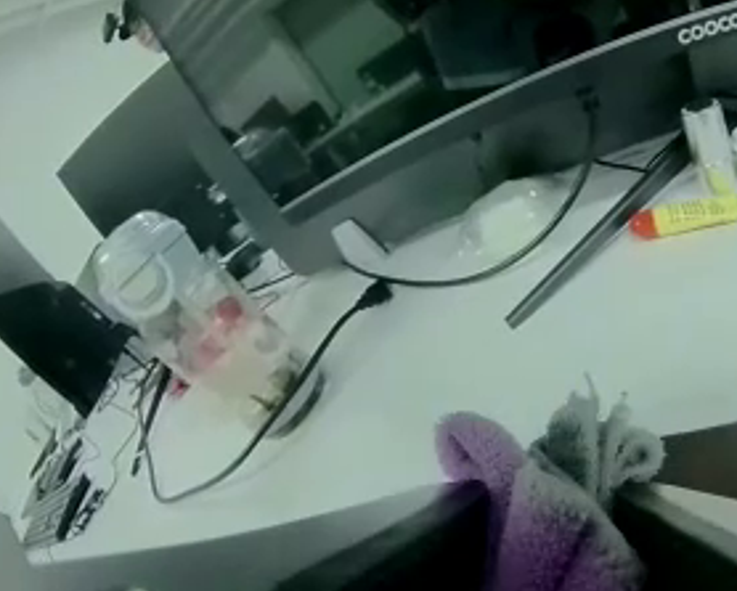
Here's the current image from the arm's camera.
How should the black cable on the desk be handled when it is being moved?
Lift it gently, avoiding snags.
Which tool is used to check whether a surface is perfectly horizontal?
A spirit level.
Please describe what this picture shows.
The picture shows a tilted view of a white desk with a large dark monitor, a transparent container, a black cable, a red and yellow tube-like object, and purple and grey cloth held near the gripper.
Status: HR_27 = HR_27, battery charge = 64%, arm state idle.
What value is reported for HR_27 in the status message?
The status message reports the value HR_27 for that entry.
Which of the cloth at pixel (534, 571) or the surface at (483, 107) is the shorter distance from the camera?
cloth at pixel (534, 571)
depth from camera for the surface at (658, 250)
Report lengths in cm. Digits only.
18.7
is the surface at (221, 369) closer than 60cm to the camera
Yes
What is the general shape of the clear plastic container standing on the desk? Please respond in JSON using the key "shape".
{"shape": "cylindrical"}
